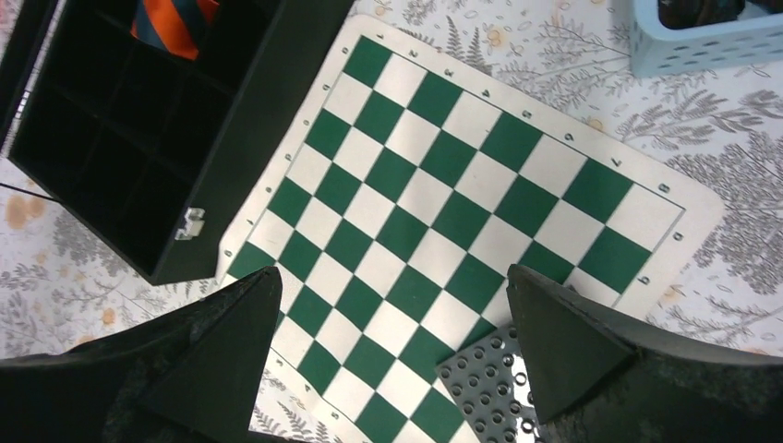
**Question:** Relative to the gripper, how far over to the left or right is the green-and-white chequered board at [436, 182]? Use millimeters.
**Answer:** Right 35 mm.

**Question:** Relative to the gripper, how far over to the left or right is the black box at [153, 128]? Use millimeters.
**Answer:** Left 234 mm.

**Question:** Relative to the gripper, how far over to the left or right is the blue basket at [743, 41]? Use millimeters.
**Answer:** Right 201 mm.

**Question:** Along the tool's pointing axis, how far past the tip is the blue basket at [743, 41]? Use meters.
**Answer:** 0.145 m.

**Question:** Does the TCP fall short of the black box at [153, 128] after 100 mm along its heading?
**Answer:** Yes.

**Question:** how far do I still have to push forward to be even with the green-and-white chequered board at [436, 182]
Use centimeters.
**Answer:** 16.3 cm.

